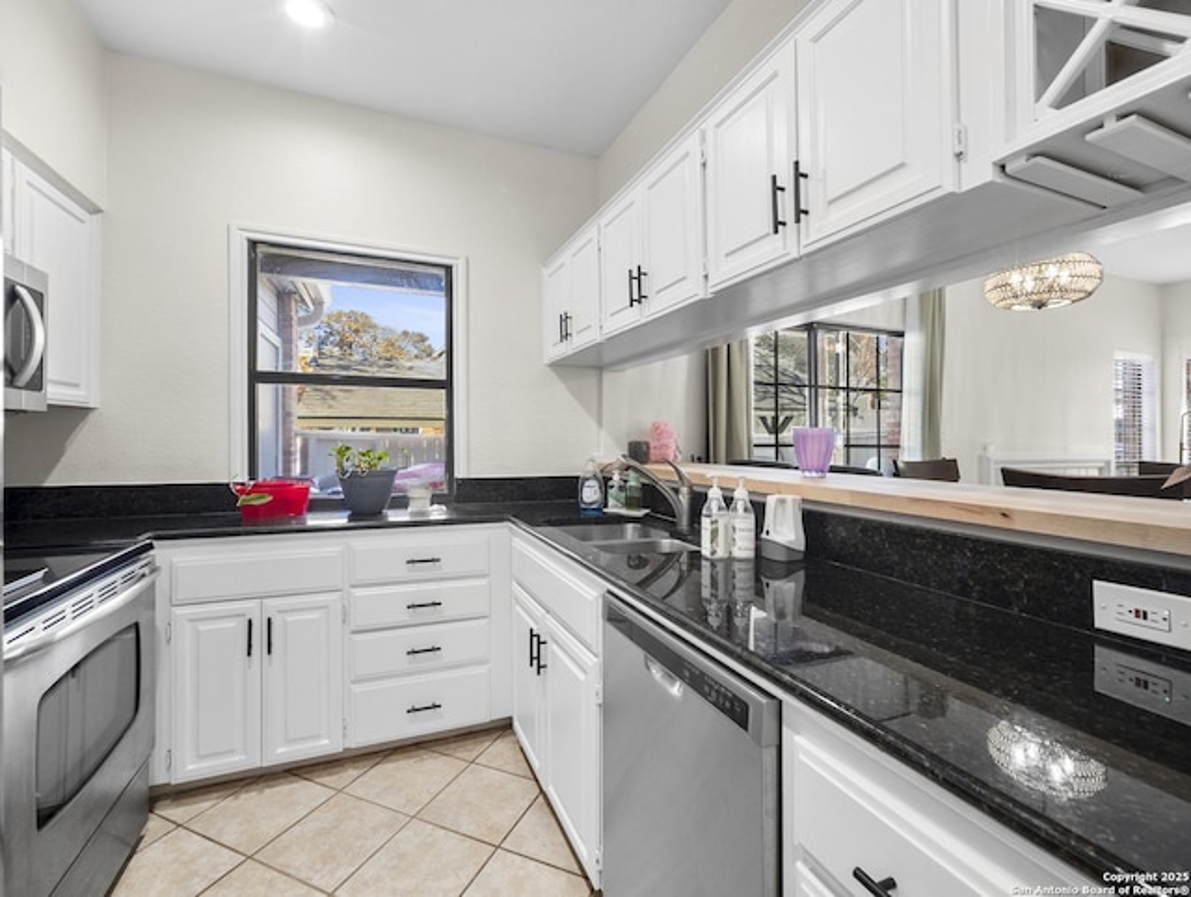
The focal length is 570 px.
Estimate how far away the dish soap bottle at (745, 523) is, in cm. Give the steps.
Edge pixels: (741, 479), (742, 559)
Real size ≈ 21.8 cm
Apparent size = √((742 - 741)² + (559 - 479)²) = 80 px
Distance from the camera = focal length × real size / apparent size = 570 × 21.8 / 80 = 155.3 cm
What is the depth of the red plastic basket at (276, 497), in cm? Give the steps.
Edge pixels: (232, 491), (311, 487)
Real size ≈ 32.8 cm
Apparent size = √((311 - 232)² + (491 - 487)²) = 79 px
Distance from the camera = focal length × real size / apparent size = 570 × 32.8 / 79 = 236.7 cm
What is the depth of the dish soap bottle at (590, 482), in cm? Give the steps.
Edge pixels: (591, 457), (591, 516)
Real size ≈ 27.0 cm
Apparent size = 516 - 457 = 59 px
Distance from the camera = focal length × real size / apparent size = 570 × 27.0 / 59 = 260.8 cm
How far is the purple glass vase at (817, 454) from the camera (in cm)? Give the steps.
Edge pixels: (815, 426), (815, 476)
Real size ≈ 16.1 cm
Apparent size = 476 - 426 = 50 px
Distance from the camera = focal length × real size / apparent size = 570 × 16.1 / 50 = 183.5 cm
